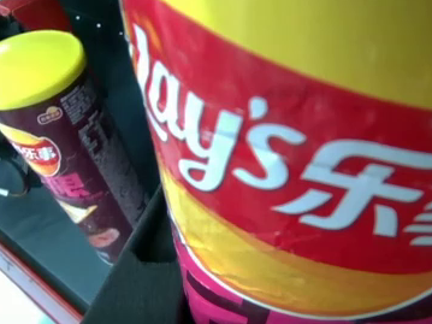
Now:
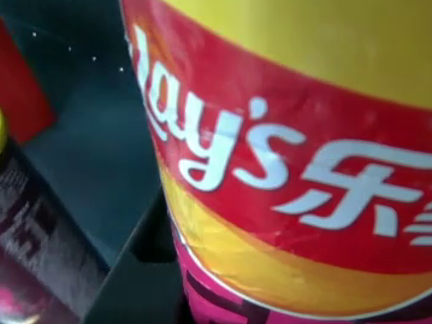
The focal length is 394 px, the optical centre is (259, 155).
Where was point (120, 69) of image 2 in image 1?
hidden
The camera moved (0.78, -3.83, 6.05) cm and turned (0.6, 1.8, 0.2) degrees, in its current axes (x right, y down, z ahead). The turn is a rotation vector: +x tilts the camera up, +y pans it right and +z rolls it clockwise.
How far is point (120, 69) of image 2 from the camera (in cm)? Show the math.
Match in image 1: hidden, so can't triangulate
Depth ≈ 47.6 cm
